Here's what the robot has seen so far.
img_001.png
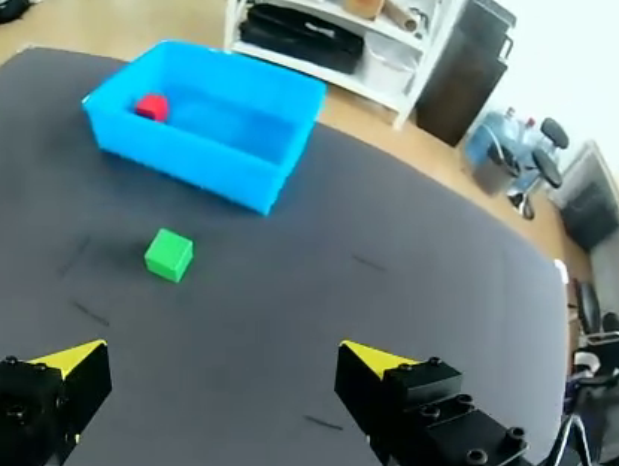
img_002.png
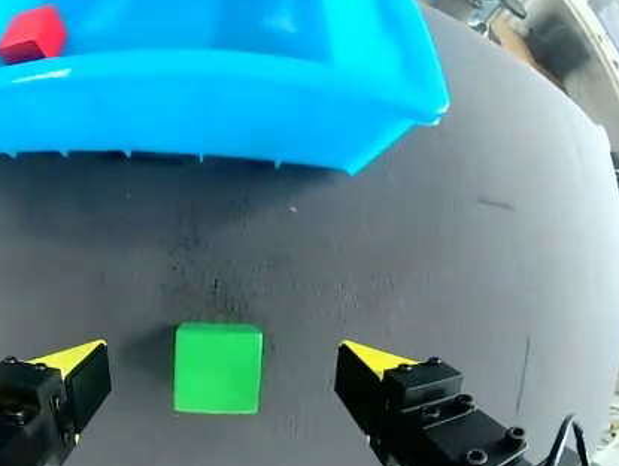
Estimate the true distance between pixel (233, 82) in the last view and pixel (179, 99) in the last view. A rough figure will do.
2 cm
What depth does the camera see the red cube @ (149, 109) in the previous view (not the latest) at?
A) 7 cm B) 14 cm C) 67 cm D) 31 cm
D)
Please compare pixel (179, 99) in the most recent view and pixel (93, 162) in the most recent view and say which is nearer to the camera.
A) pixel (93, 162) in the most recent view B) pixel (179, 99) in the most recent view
B)
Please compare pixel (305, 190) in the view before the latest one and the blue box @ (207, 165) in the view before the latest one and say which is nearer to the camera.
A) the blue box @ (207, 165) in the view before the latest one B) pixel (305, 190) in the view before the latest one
A)
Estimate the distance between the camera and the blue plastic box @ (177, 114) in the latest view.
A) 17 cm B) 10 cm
B)
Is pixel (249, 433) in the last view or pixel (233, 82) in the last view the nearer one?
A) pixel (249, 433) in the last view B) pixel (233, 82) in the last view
B)
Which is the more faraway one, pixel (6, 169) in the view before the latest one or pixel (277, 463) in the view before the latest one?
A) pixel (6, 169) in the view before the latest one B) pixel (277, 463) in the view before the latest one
A)
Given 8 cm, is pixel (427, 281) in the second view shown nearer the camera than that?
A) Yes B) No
B)
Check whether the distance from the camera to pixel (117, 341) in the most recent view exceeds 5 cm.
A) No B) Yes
B)
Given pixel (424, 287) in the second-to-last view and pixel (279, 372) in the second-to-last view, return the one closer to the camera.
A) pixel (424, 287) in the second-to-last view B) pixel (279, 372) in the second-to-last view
B)
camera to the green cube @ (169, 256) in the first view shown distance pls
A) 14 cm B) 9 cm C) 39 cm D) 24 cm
D)
